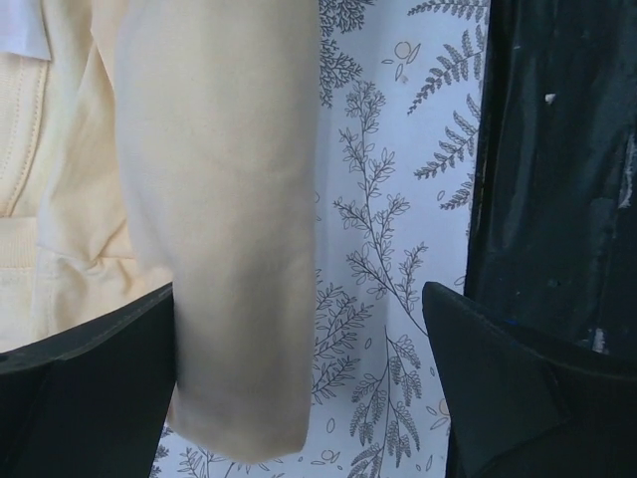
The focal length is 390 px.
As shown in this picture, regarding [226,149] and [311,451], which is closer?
[226,149]

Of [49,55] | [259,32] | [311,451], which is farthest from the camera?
[311,451]

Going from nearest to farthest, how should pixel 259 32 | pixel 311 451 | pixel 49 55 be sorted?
pixel 259 32
pixel 49 55
pixel 311 451

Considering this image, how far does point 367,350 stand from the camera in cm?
19.3

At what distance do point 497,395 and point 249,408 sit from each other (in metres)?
0.075

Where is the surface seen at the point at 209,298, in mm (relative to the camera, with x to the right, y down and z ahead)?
(-31, 17, 120)

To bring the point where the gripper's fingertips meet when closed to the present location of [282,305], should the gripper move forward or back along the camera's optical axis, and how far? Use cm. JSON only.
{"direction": "back", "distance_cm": 2.3}

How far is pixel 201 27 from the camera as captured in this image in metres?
0.112

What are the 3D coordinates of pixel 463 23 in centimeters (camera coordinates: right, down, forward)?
(6.9, -9.9, 17.4)

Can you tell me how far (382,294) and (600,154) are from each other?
0.407ft

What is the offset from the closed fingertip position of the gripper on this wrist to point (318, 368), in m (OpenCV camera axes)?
(0.005, 0.045, 0.044)

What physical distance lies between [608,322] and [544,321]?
1.31 inches

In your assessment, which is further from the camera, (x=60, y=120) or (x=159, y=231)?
(x=60, y=120)

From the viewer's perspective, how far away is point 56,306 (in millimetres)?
177

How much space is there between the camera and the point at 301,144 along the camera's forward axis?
12.4 centimetres

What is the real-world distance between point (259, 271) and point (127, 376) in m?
0.046

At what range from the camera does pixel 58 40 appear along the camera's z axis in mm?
168

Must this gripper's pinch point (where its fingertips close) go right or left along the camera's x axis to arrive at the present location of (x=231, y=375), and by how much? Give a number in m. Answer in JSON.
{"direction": "left", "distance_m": 0.024}

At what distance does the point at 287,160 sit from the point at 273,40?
35mm

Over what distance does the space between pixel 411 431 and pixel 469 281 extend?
0.083m

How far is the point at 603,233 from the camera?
0.624ft

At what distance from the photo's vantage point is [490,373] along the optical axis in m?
0.096

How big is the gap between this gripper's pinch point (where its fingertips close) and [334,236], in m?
0.043

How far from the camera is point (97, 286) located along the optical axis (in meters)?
0.174

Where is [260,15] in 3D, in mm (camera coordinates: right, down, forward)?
(-15, -66, 112)

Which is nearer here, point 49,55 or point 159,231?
point 159,231

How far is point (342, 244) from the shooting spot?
0.608ft
